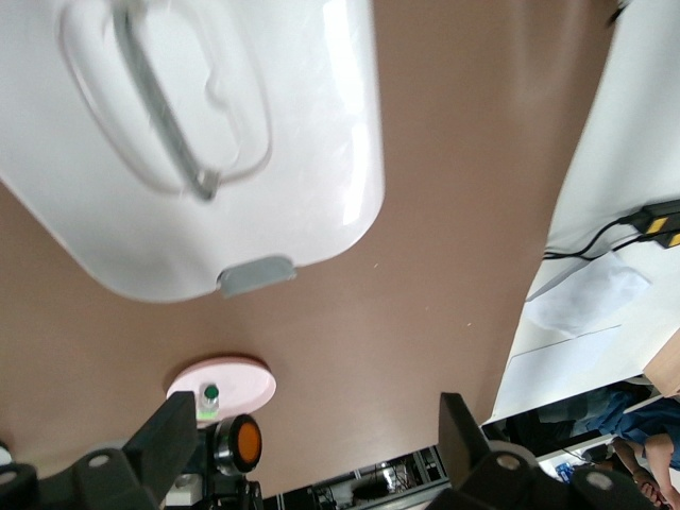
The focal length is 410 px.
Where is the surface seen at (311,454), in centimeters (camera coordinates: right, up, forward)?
(-7.9, -49.0, 103.1)

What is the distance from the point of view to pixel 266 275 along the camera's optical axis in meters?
0.342

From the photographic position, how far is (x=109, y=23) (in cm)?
20.4

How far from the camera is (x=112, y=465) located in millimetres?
102

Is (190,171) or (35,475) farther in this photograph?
(190,171)

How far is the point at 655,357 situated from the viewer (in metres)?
1.197

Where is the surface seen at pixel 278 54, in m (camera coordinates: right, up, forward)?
(-0.037, 0.117, 0.234)

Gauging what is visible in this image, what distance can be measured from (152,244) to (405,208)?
33.1 centimetres

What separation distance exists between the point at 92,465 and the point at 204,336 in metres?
0.540

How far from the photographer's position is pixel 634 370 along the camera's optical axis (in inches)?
48.45

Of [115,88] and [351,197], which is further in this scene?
[351,197]

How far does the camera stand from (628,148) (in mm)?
569

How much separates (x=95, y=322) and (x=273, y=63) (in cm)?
46.5

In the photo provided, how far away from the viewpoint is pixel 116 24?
0.674 ft

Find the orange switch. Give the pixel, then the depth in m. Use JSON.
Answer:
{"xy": [241, 444], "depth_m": 0.382}

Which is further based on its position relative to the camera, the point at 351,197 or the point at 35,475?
the point at 351,197

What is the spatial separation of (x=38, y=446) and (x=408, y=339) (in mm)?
675

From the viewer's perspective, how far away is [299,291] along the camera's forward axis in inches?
23.63
